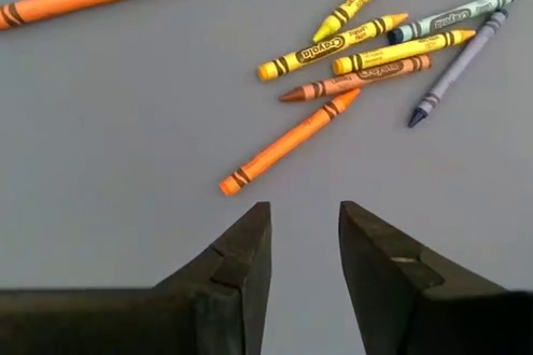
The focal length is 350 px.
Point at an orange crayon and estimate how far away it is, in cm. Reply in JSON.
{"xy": [11, 15], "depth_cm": 15.1}
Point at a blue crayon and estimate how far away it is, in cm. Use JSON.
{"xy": [432, 98], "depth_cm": 20.3}
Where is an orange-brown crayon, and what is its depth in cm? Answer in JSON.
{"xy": [334, 108], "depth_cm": 18.9}
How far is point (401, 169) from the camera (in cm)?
20.8
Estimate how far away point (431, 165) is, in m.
0.213
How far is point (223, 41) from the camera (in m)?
0.179
